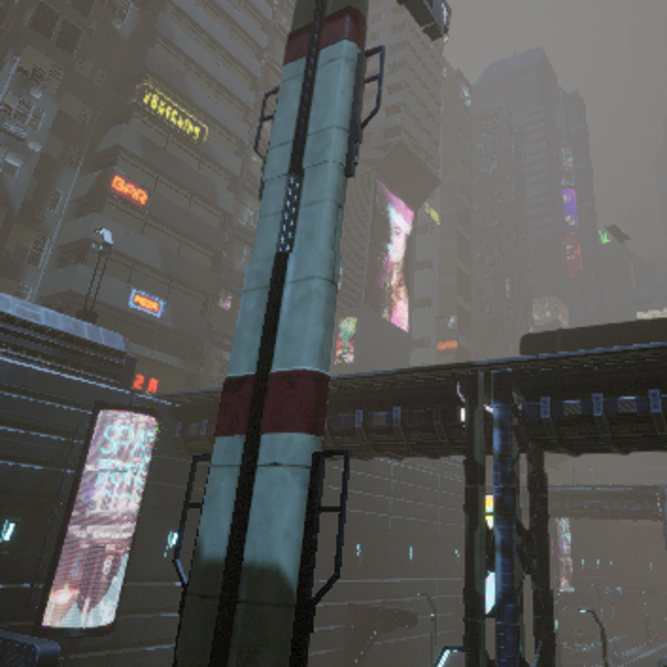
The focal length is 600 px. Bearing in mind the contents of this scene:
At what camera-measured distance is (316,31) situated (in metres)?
14.1

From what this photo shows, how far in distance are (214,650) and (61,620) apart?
41.9 feet

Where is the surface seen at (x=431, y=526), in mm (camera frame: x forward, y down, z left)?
(39505, 11700, -6358)

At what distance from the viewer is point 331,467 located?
105 ft

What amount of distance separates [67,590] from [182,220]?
22.8m

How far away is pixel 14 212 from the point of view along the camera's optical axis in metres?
31.6

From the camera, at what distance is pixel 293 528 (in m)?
10.4

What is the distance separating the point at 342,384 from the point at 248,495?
947 cm

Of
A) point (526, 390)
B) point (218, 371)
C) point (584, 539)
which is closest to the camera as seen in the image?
point (526, 390)

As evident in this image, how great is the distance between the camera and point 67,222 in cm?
3540

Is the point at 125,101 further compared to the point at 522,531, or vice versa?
the point at 125,101

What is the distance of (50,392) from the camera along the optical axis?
2073cm

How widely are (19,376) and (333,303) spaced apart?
12697 mm

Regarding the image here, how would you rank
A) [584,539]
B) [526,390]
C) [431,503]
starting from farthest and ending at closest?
[584,539] → [431,503] → [526,390]

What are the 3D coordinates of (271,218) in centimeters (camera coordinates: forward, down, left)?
(1303, -255, 130)

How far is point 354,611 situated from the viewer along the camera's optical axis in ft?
104

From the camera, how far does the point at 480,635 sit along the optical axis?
15177 millimetres

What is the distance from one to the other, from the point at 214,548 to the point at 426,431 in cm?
857

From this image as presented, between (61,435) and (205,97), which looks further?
(205,97)

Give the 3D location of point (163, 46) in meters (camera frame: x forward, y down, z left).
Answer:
(38.24, -18.76, 10.96)

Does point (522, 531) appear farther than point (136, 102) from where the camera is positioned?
No

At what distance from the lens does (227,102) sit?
4266 cm

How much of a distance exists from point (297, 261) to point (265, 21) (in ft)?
140
